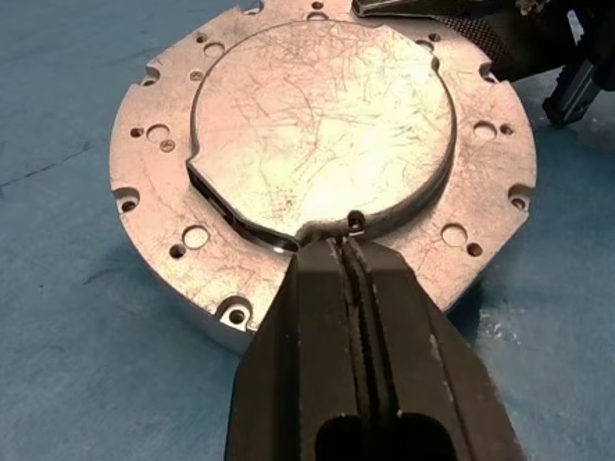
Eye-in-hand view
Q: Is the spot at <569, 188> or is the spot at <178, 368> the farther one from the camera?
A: The spot at <569, 188>.
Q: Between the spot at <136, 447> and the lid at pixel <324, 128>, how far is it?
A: Approximately 7.7 centimeters.
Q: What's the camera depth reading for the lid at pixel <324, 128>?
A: Approximately 12.0 centimeters.
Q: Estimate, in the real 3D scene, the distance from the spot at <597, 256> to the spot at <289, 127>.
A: Approximately 9.5 centimeters.
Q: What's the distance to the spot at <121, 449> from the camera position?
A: Approximately 10.8 centimeters.
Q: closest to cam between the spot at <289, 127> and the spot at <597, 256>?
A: The spot at <289, 127>.
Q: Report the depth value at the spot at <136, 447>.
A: Approximately 10.9 centimeters.
